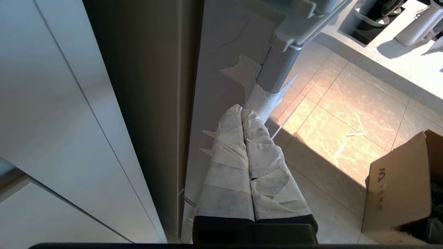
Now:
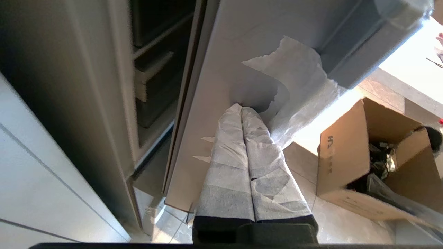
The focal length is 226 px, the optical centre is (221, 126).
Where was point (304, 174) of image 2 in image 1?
[349, 206]
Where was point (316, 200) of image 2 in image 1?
[361, 237]
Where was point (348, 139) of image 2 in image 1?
[404, 175]
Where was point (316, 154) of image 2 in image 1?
[364, 186]
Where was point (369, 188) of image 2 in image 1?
[430, 235]
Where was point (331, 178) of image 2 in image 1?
[381, 215]
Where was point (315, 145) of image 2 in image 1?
[364, 176]
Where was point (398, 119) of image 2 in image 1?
out of view
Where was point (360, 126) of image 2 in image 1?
[420, 162]
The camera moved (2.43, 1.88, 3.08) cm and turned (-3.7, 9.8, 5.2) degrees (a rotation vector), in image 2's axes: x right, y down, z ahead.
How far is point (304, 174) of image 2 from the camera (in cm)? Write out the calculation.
In image 1: (349, 206)
Lens distortion: small
Without the rotation = (349, 206) rotated by (3.7, -9.8, -5.2) degrees = (306, 175)
Disparity in x = 306 - 304 = 2 px, too small to triangulate
Estimated depth: about 132.9 cm
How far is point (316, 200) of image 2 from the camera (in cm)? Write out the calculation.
In image 1: (361, 237)
Lens distortion: small
Without the rotation = (361, 237) rotated by (3.7, -9.8, -5.2) degrees = (317, 201)
Disparity in x = 317 - 316 = 1 px, too small to triangulate
Estimated depth: about 123.7 cm
